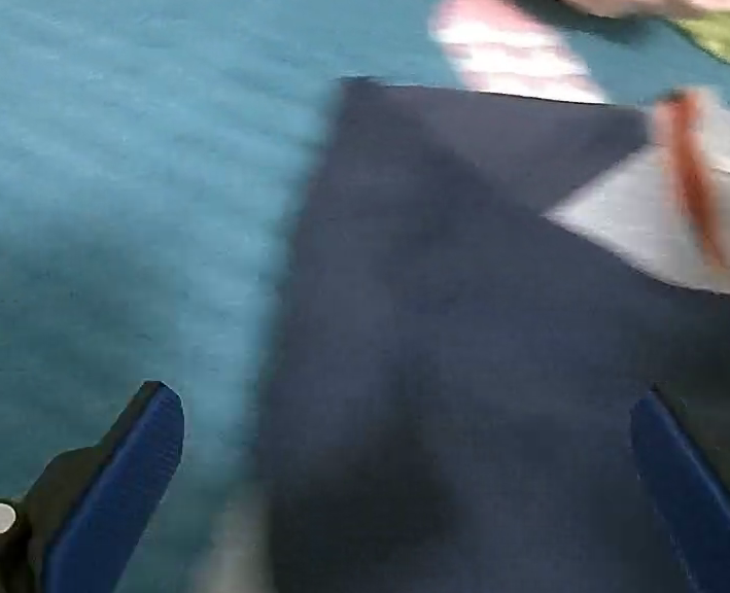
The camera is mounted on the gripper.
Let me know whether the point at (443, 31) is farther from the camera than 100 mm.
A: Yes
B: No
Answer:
A
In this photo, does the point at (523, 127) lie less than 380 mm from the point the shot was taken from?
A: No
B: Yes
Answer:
B
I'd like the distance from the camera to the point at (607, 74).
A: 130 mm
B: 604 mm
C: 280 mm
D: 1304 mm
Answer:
C
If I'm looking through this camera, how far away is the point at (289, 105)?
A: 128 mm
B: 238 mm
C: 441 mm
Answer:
B
